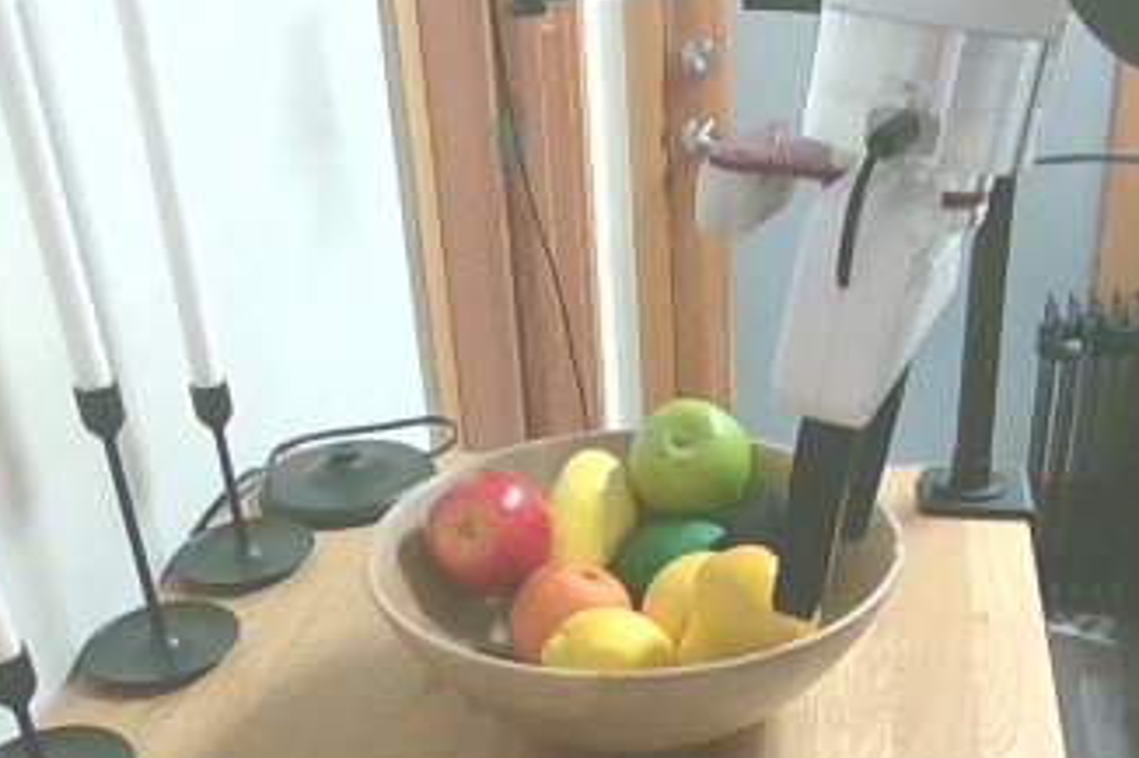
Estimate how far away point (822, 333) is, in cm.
46.3
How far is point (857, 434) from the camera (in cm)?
51.7
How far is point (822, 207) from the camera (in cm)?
45.6
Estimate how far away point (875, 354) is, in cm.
46.1
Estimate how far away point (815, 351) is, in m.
0.466
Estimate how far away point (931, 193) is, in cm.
47.6
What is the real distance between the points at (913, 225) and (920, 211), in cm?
0.9
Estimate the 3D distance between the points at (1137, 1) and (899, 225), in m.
0.096
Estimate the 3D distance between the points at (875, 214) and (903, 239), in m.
0.012
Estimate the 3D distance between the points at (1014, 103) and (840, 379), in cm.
11.7
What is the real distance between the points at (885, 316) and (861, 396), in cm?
2.8
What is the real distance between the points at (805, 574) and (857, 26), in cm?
20.4
